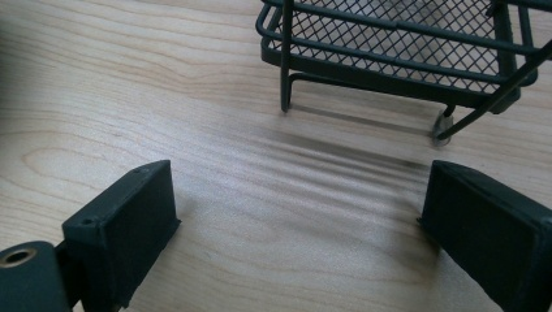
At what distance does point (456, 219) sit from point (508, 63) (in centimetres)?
4.6

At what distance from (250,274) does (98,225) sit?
0.05m

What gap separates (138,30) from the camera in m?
0.14

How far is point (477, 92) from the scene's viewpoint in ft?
0.24

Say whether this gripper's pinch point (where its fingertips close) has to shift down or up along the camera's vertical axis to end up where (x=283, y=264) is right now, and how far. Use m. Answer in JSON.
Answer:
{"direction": "down", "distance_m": 0.027}

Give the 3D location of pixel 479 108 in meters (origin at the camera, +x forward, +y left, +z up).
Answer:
(0.080, -0.059, 0.014)

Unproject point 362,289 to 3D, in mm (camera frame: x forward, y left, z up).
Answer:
(87, -27, -41)

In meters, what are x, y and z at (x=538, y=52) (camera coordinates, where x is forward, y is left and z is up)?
(0.060, -0.057, 0.022)

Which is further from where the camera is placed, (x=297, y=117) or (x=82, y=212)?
(x=297, y=117)

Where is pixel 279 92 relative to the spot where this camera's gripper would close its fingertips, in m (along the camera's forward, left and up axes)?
(0.012, 0.007, 0.036)

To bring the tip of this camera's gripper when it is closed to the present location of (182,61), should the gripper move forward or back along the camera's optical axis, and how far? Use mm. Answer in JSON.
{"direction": "forward", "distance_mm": 22}

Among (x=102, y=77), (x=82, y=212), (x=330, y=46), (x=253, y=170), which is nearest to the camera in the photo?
(x=82, y=212)

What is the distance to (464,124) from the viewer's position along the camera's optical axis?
0.311 feet

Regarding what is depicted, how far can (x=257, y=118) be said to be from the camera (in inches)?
4.65

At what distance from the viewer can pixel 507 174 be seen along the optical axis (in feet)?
0.35

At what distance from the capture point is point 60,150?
111 mm

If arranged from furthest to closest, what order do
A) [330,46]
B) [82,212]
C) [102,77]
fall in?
1. [102,77]
2. [330,46]
3. [82,212]

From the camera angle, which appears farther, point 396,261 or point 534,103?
point 534,103

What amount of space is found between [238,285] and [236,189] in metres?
0.03

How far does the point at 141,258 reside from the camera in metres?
0.07

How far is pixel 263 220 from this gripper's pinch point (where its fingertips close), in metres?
0.02

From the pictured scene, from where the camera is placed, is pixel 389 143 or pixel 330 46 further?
pixel 389 143

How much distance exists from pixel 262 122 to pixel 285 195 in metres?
0.03

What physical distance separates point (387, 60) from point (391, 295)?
0.07m

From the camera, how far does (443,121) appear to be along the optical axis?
0.373 ft

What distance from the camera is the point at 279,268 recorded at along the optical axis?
0.297 ft
